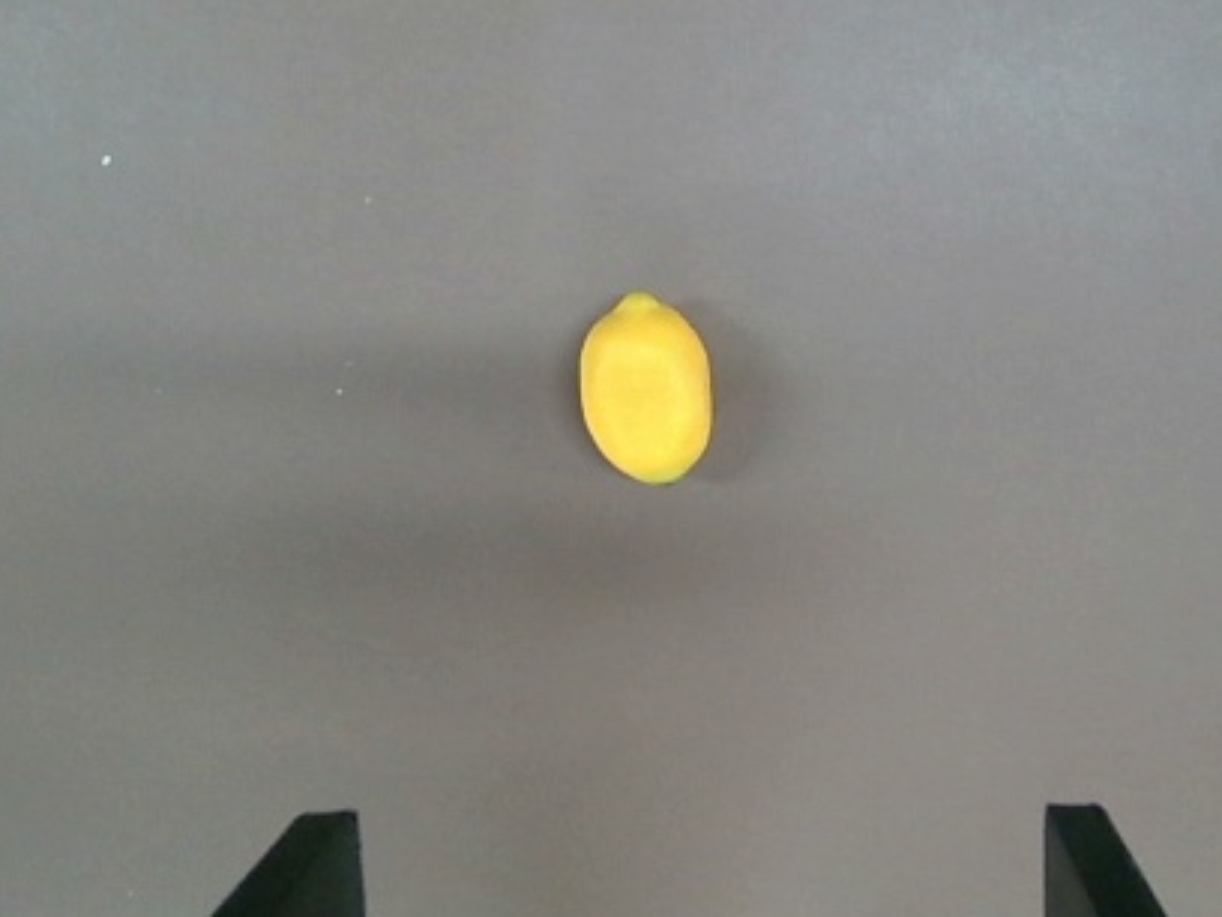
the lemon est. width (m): 0.060
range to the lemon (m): 0.533
